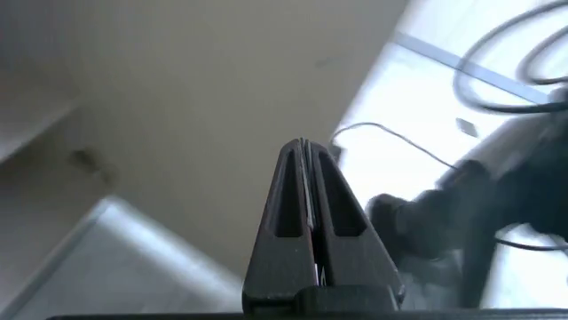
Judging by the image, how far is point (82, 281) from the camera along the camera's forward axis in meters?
0.628

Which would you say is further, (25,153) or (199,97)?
(25,153)

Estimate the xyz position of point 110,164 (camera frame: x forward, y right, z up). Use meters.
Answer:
(0.581, -0.349, -0.003)

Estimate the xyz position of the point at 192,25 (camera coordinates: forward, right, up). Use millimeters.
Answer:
(341, -107, 162)

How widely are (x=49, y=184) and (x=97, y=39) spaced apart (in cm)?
40.8

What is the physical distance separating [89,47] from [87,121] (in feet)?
0.515

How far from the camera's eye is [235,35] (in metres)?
0.330

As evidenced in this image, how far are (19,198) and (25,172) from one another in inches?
2.50

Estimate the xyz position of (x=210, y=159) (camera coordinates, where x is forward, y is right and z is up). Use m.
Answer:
(0.500, -0.125, 0.005)

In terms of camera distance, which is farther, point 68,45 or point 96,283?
point 96,283

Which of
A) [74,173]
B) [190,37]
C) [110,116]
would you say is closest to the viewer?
[190,37]

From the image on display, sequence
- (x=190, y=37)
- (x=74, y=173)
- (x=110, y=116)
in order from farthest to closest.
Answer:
(x=74, y=173) > (x=110, y=116) > (x=190, y=37)

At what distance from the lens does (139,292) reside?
664 mm

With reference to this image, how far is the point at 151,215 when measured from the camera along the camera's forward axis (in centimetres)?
70.4

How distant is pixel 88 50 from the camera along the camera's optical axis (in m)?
0.402

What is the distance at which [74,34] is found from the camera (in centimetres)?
39.0

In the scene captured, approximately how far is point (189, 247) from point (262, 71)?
1.839ft

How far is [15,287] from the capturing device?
0.493 metres

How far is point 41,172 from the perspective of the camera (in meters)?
0.629

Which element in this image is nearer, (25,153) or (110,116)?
(110,116)

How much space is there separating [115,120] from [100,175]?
0.190 metres

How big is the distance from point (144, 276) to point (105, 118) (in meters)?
0.399

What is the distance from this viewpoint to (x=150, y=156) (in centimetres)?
53.6
